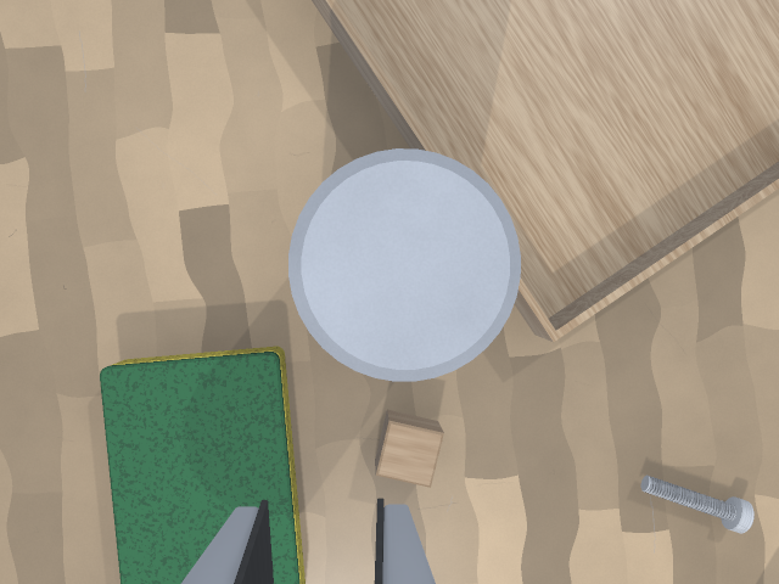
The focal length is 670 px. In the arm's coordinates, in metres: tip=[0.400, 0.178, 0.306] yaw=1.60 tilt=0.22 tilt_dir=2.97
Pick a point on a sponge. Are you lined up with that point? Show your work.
Sponge: pixel (199, 458)
Spot straight below the gripper: (350, 349)
Gap right in the picture ≈ -0.064 m
Gap up in the picture ≈ -0.041 m
Picture right, in the arm's axes = (cos(yaw), sin(yaw)) = (cos(1.60), sin(1.60)) = (-0.029, 1.000)
Picture up, in the arm's axes = (-sin(yaw), cos(yaw)) = (-1.000, -0.029)
Move = gap right · picture right + gap up · picture up = -0.064 · (-0.029, 1.000) + (-0.041) · (-1.000, -0.029) = (0.043, -0.063) m
Target = tip + move = (0.400, 0.178) + (0.043, -0.063) = (0.443, 0.115) m
Length of the move = √(0.043² + (-0.063)²) = 0.076 m
Lined up (within 0.02 m)? 0.076 ≥ 0.02, so no
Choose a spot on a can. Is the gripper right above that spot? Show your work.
Can: pixel (404, 264)
Spot straight below the gripper: (350, 349)
Gap right in the picture ≈ 0.018 m
Gap up in the picture ≈ 0.038 m
Picture right, in the arm's axes = (cos(yaw), sin(yaw)) = (cos(1.60), sin(1.60)) = (-0.029, 1.000)
Picture up, in the arm's axes = (-sin(yaw), cos(yaw)) = (-1.000, -0.029)
Move = gap right · picture right + gap up · picture up = 0.018 · (-0.029, 1.000) + 0.038 · (-1.000, -0.029) = (-0.039, 0.017) m
Target = tip + move = (0.400, 0.178) + (-0.039, 0.017) = (0.361, 0.195) m
Length of the move = √((-0.039)² + 0.017²) = 0.043 m
Lined up (within 0.02 m)? 0.043 ≥ 0.02, so no
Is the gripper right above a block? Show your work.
Block: pixel (408, 448)
Spot straight below the gripper: (350, 349)
Gap right in the picture ≈ 0.025 m
Gap up in the picture ≈ -0.040 m
Picture right, in the arm's axes = (cos(yaw), sin(yaw)) = (cos(1.60), sin(1.60)) = (-0.029, 1.000)
Picture up, in the arm's axes = (-sin(yaw), cos(yaw)) = (-1.000, -0.029)
Move = gap right · picture right + gap up · picture up = 0.025 · (-0.029, 1.000) + (-0.040) · (-1.000, -0.029) = (0.039, 0.026) m
Target = tip + move = (0.400, 0.178) + (0.039, 0.026) = (0.439, 0.204) m
Length of the move = √(0.039² + 0.026²) = 0.047 m
Lined up (within 0.02 m)? 0.047 ≥ 0.02, so no
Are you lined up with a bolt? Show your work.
Bolt: pixel (727, 510)
Spot straight below the gripper: (350, 349)
Gap right in the picture ≈ 0.172 m
Gap up in the picture ≈ -0.077 m
Picture right, in the arm's axes = (cos(yaw), sin(yaw)) = (cos(1.60), sin(1.60)) = (-0.029, 1.000)
Picture up, in the arm's axes = (-sin(yaw), cos(yaw)) = (-1.000, -0.029)
Move = gap right · picture right + gap up · picture up = 0.172 · (-0.029, 1.000) + (-0.077) · (-1.000, -0.029) = (0.072, 0.174) m
Target = tip + move = (0.400, 0.178) + (0.072, 0.174) = (0.472, 0.352) m
Length of the move = √(0.072² + 0.174²) = 0.188 m
Lined up (within 0.02 m)? 0.188 ≥ 0.02, so no
